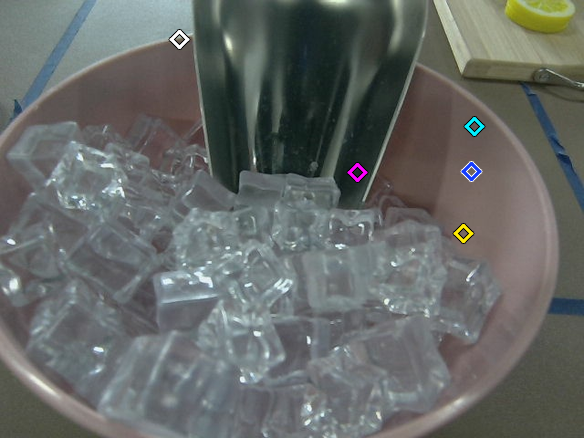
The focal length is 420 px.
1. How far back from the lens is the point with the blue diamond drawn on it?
7.6 inches.
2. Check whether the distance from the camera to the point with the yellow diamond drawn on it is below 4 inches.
No.
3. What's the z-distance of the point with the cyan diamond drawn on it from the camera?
7.5 inches.
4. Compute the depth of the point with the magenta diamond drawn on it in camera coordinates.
8.1 inches.
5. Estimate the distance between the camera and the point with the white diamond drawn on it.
7.7 inches.
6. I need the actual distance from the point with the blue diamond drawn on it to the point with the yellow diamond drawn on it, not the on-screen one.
1.1 inches.
